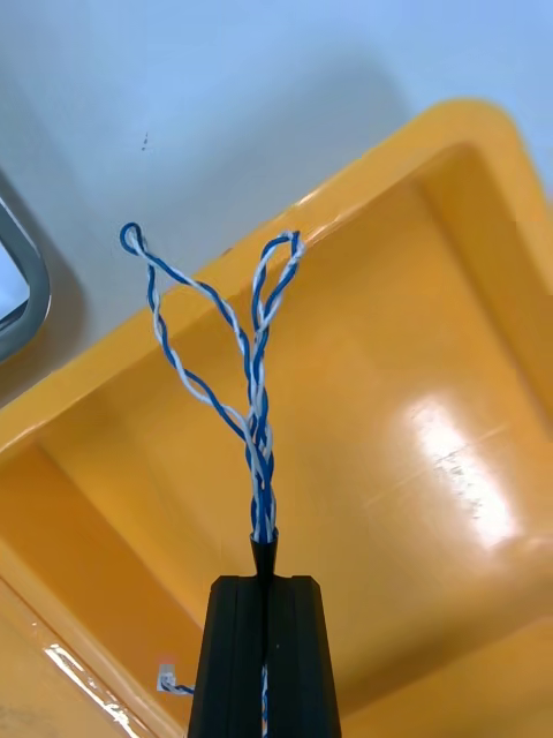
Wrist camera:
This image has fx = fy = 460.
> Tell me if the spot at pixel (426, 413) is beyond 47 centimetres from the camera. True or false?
False
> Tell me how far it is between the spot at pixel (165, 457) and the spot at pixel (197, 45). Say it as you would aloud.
Twenty-three centimetres
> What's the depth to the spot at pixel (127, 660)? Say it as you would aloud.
Twenty-five centimetres
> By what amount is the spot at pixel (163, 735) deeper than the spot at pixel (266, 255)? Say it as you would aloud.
Seven centimetres
